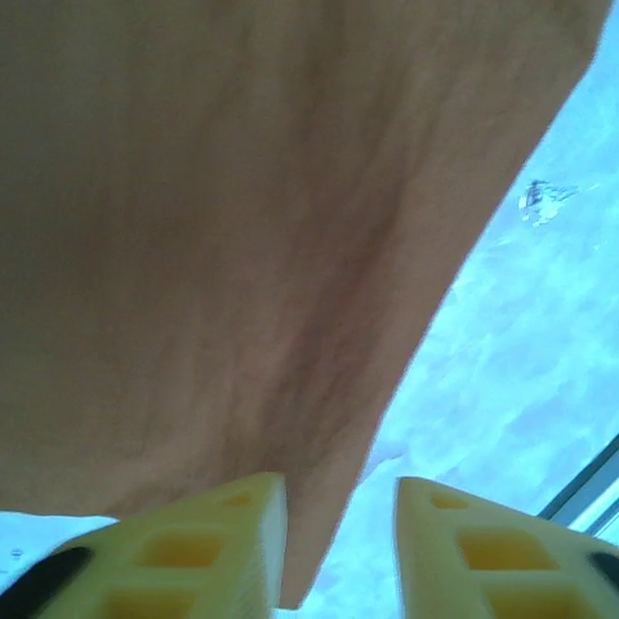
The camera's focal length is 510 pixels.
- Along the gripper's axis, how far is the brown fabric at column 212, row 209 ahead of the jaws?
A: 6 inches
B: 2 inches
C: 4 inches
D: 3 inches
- D
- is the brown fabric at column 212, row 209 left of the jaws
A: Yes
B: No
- A
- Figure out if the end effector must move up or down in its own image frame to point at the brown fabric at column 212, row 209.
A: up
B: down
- A
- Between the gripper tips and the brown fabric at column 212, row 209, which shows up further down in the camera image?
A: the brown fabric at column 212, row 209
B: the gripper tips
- B
